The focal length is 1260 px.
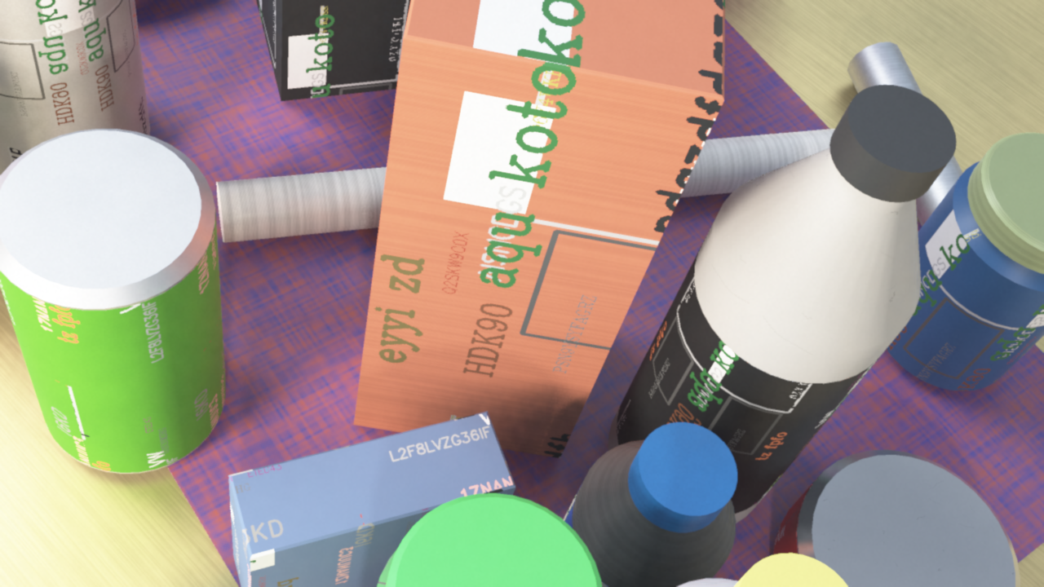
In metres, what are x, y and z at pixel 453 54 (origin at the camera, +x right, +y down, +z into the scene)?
(-0.017, -0.059, 0.308)

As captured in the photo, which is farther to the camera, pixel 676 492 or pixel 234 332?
pixel 234 332

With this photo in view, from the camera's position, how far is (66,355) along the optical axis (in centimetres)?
38.2

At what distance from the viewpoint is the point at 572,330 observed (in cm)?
40.9

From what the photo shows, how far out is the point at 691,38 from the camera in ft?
1.05

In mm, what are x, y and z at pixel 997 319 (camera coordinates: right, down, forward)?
(184, 10, 485)

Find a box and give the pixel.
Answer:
(528,202)

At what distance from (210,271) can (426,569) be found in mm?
123

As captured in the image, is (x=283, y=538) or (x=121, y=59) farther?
(x=121, y=59)

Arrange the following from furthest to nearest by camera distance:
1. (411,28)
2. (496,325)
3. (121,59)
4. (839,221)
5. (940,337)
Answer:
(940,337), (121,59), (496,325), (839,221), (411,28)

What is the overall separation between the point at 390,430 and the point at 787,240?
19.2cm

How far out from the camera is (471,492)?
0.40m

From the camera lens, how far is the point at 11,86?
44.9cm

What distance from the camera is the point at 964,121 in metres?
0.63

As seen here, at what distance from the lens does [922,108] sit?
13.26 inches

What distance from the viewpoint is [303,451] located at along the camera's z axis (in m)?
0.47

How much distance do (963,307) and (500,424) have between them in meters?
0.19

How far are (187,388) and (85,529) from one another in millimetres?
70

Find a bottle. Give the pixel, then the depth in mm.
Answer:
(795, 292), 358 mm
